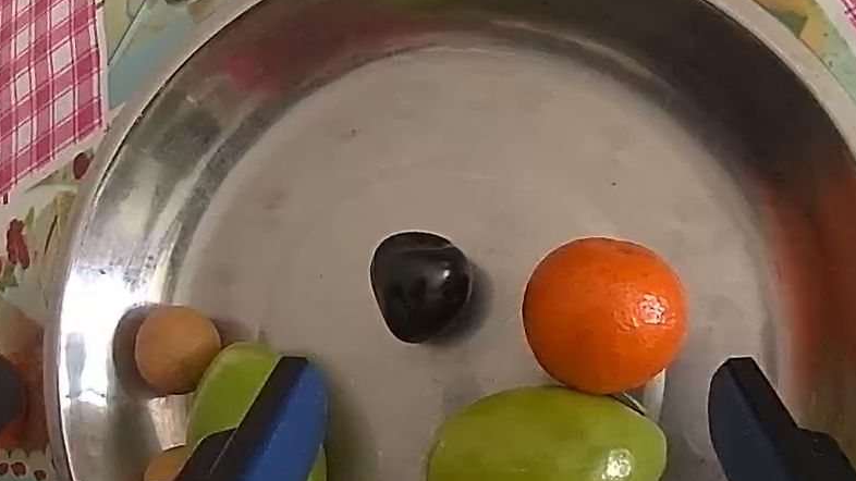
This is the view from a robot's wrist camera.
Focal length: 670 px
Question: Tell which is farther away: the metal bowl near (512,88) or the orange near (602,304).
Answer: The metal bowl.

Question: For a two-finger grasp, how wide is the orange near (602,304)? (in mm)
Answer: 36 millimeters.

